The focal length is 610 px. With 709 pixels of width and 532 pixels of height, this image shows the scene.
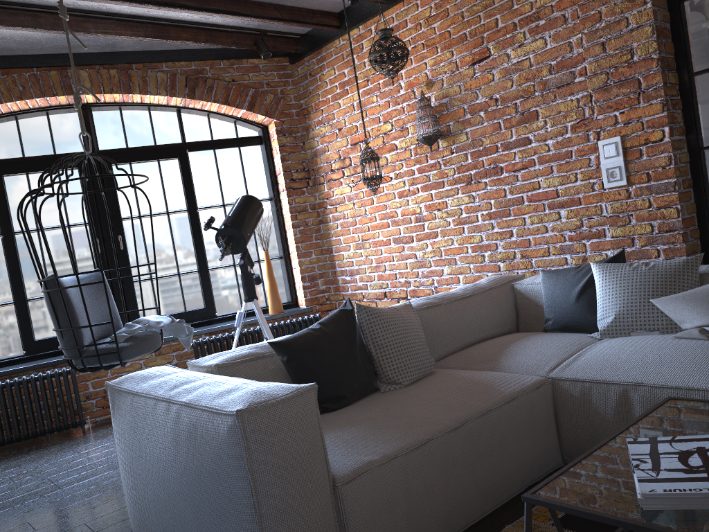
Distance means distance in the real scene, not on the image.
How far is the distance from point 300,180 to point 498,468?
3.55 m

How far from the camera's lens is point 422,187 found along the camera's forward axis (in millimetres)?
4326

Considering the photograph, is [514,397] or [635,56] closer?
[514,397]

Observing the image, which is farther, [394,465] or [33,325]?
[33,325]

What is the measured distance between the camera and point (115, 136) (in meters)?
40.1

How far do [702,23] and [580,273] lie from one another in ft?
4.51

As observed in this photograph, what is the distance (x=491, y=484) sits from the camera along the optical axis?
2.13 meters

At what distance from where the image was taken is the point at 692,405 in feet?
5.69

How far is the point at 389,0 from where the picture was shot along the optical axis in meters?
4.21

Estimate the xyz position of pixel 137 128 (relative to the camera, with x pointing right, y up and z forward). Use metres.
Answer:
(-14.33, 9.34, 40.54)

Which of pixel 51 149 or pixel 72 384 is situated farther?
pixel 51 149

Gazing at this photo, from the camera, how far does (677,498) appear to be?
1.19 metres

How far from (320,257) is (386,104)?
1474 mm

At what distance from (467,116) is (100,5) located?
2410 mm

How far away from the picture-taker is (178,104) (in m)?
5.02

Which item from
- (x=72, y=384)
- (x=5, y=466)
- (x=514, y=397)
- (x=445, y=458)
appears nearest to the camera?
(x=445, y=458)

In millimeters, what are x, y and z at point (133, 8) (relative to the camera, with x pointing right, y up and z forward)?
(-1430, 1688, 3968)

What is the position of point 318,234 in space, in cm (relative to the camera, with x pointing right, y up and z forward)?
(-31, 31, 530)

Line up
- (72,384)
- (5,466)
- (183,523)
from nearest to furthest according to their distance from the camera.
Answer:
(183,523) → (5,466) → (72,384)

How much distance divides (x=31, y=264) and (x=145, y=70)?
1498 inches

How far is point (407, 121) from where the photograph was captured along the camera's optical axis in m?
4.33

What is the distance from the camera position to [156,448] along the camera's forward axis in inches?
76.2

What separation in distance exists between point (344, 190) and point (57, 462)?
2.78 m
